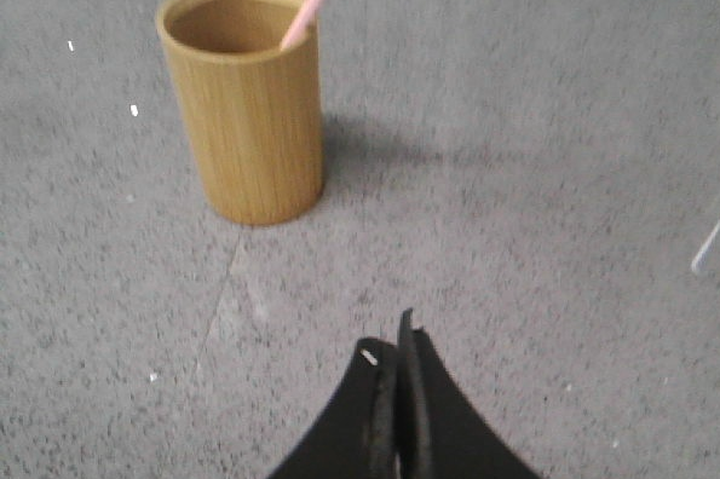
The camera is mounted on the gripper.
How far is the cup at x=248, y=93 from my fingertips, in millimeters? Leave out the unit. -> 221
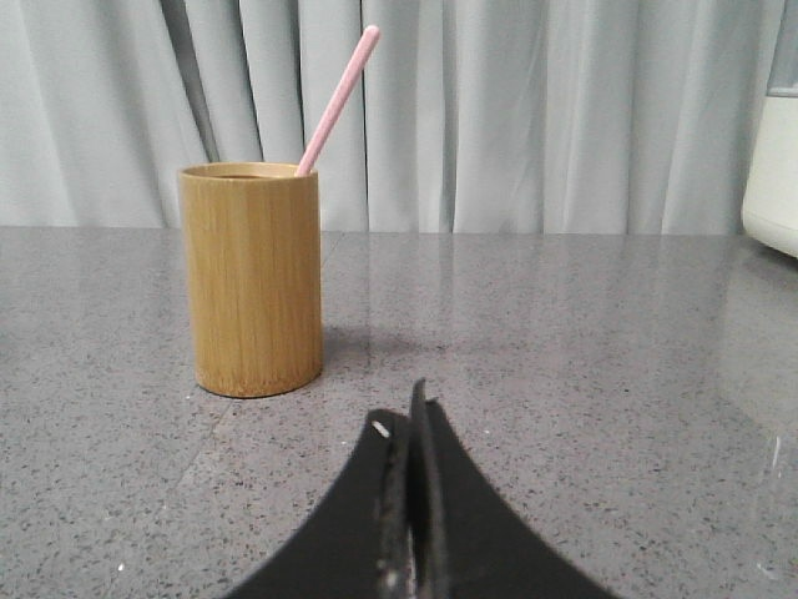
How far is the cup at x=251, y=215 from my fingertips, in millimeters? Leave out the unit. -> 244
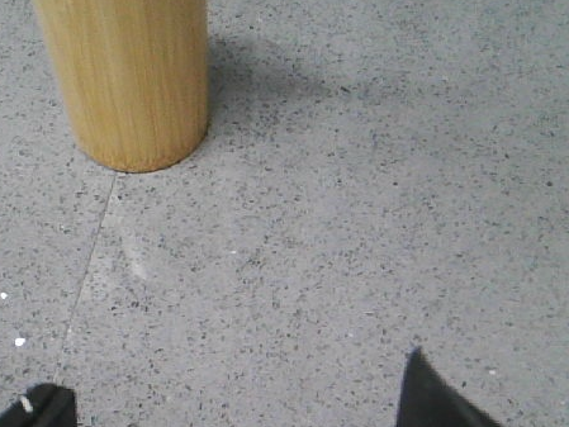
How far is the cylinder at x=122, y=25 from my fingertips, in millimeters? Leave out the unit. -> 201
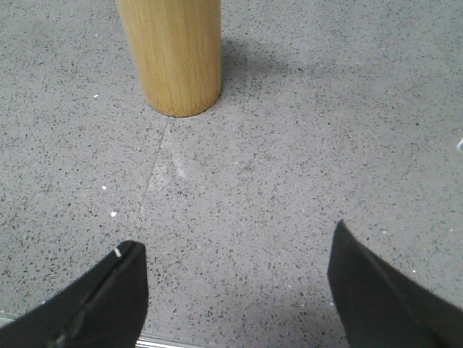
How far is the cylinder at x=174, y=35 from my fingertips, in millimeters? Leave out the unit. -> 202
